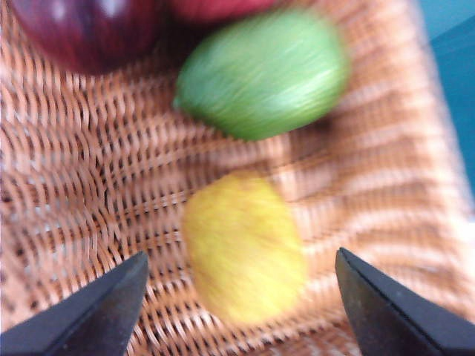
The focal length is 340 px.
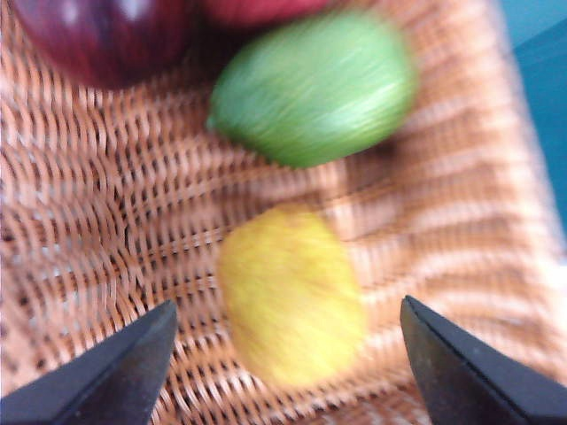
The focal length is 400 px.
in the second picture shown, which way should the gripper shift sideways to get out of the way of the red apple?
right
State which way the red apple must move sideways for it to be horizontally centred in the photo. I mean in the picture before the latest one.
right
